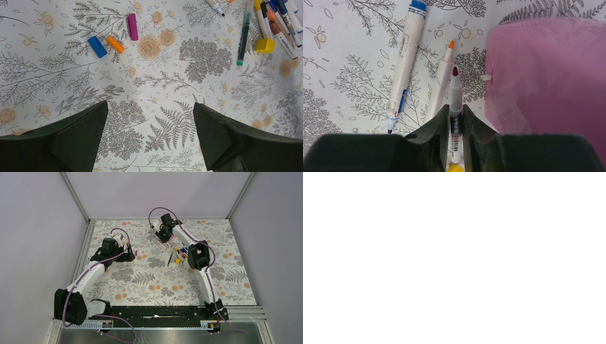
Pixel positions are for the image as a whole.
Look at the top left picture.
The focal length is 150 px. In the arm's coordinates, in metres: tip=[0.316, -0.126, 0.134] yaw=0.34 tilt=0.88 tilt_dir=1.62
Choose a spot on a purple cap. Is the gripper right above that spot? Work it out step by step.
Purple cap: at (132, 26)
Going straight down, the gripper lands at: (127, 95)
Error right in the image ≈ 0.006 m
Error up in the image ≈ 0.113 m
Image right, in the arm's axes = (cos(yaw), sin(yaw)) = (cos(0.34), sin(0.34)) = (0.943, 0.333)
Image up, in the arm's axes = (-sin(yaw), cos(yaw)) = (-0.333, 0.943)
Move = error right × image right + error up × image up = 0.006 × (0.943, 0.333) + 0.113 × (-0.333, 0.943) = (-0.032, 0.109) m
Goal = tip + move = (0.316, -0.126) + (-0.032, 0.109) = (0.284, -0.017) m
Length of the move = √((-0.032)² + 0.109²) = 0.114 m
Lined up (within 0.02 m)? 0.114 ≥ 0.02, so no
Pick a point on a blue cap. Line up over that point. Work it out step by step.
Blue cap: at (97, 46)
Going straight down, the gripper lands at: (127, 95)
Error right in the image ≈ -0.048 m
Error up in the image ≈ 0.076 m
Image right, in the arm's axes = (cos(yaw), sin(yaw)) = (cos(0.34), sin(0.34)) = (0.943, 0.333)
Image up, in the arm's axes = (-sin(yaw), cos(yaw)) = (-0.333, 0.943)
Move = error right × image right + error up × image up = -0.048 × (0.943, 0.333) + 0.076 × (-0.333, 0.943) = (-0.071, 0.056) m
Goal = tip + move = (0.316, -0.126) + (-0.071, 0.056) = (0.245, -0.070) m
Length of the move = √((-0.071)² + 0.056²) = 0.090 m
Already lined up (within 0.02 m)? 0.090 ≥ 0.02, so no
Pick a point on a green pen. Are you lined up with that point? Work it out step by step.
Green pen: at (243, 35)
Going straight down, the gripper lands at: (127, 95)
Error right in the image ≈ 0.251 m
Error up in the image ≈ 0.123 m
Image right, in the arm's axes = (cos(yaw), sin(yaw)) = (cos(0.34), sin(0.34)) = (0.943, 0.333)
Image up, in the arm's axes = (-sin(yaw), cos(yaw)) = (-0.333, 0.943)
Move = error right × image right + error up × image up = 0.251 × (0.943, 0.333) + 0.123 × (-0.333, 0.943) = (0.196, 0.200) m
Goal = tip + move = (0.316, -0.126) + (0.196, 0.200) = (0.512, 0.074) m
Length of the move = √(0.196² + 0.200²) = 0.280 m
Lined up (within 0.02 m)? 0.280 ≥ 0.02, so no
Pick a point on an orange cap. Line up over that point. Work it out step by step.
Orange cap: at (115, 44)
Going straight down, the gripper lands at: (127, 95)
Error right in the image ≈ -0.021 m
Error up in the image ≈ 0.083 m
Image right, in the arm's axes = (cos(yaw), sin(yaw)) = (cos(0.34), sin(0.34)) = (0.943, 0.333)
Image up, in the arm's axes = (-sin(yaw), cos(yaw)) = (-0.333, 0.943)
Move = error right × image right + error up × image up = -0.021 × (0.943, 0.333) + 0.083 × (-0.333, 0.943) = (-0.047, 0.071) m
Goal = tip + move = (0.316, -0.126) + (-0.047, 0.071) = (0.269, -0.055) m
Length of the move = √((-0.047)² + 0.071²) = 0.085 m
Already lined up (within 0.02 m)? 0.085 ≥ 0.02, so no
